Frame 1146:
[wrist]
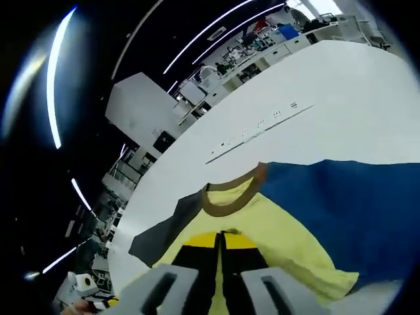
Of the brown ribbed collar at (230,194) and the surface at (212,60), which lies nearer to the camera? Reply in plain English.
It's the brown ribbed collar at (230,194).
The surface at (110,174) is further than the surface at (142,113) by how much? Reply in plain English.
Roughly 2.16 metres.
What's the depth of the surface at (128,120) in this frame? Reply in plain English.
Roughly 2.46 metres from the viewpoint.
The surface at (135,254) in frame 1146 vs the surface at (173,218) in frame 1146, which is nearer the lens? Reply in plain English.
The closer one is the surface at (173,218) in frame 1146.
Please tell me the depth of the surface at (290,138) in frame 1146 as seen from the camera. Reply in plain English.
Depth: 0.19 metres.
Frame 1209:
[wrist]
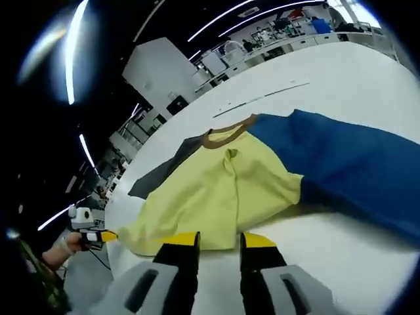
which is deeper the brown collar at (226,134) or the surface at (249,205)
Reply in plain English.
The brown collar at (226,134) is deeper.
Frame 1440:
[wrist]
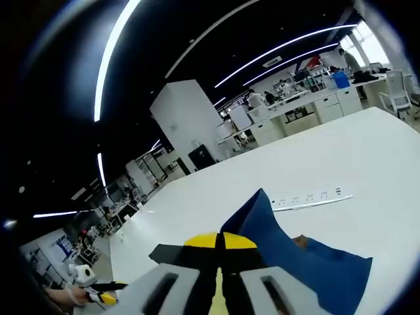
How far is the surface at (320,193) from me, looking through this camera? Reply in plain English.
Around 0.29 metres.
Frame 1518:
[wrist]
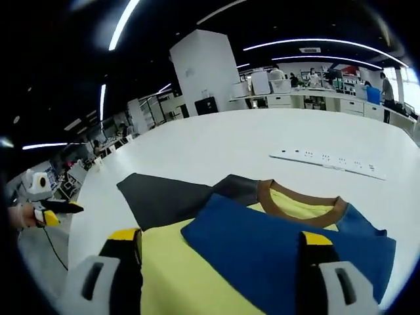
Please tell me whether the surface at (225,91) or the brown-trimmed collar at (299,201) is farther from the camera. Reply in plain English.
Probably the surface at (225,91).
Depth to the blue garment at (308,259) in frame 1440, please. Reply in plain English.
Maybe 0.16 metres.
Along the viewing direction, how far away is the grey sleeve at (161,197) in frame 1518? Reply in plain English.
0.27 metres.
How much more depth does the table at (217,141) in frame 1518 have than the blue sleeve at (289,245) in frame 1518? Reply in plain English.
The table at (217,141) in frame 1518 sits 0.35 metres further back.
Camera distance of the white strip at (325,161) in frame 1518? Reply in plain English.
Somewhere near 0.23 metres.
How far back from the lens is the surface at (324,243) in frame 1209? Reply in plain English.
It's about 0.07 metres away.
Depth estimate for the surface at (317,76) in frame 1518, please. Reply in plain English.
About 3.30 metres.
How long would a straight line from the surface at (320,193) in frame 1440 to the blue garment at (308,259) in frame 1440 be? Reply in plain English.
About 0.19 metres apart.
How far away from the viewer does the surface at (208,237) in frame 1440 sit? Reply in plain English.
The depth is 0.10 metres.
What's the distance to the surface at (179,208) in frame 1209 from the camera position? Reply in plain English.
Looks like 0.18 metres.
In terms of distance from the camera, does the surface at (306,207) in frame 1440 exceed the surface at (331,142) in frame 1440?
no
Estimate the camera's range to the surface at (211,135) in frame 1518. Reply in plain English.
About 0.56 metres from the camera.
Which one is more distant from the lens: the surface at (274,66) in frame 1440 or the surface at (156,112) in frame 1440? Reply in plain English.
The surface at (274,66) in frame 1440, I'd say.
